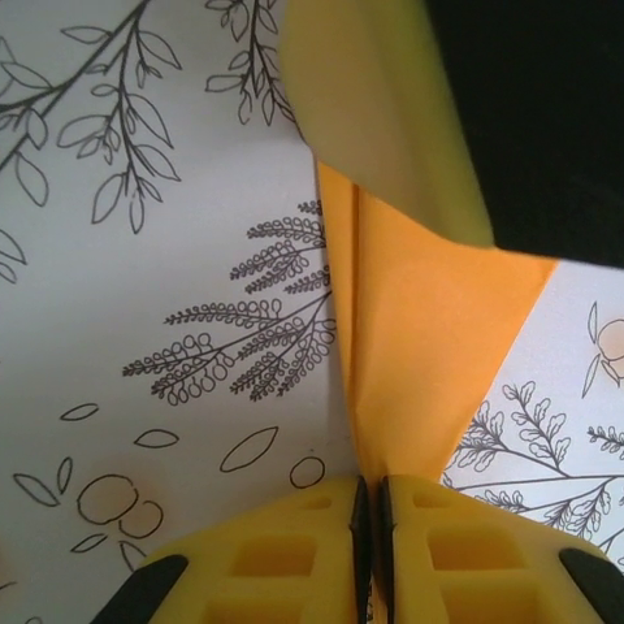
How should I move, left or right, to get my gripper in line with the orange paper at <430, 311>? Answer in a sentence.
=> It's right for the orange paper at <430, 311>.
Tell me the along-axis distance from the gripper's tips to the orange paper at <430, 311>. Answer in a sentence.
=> It's 0.5 in.
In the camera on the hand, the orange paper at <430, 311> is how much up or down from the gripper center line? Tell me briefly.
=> 1.3 in up.
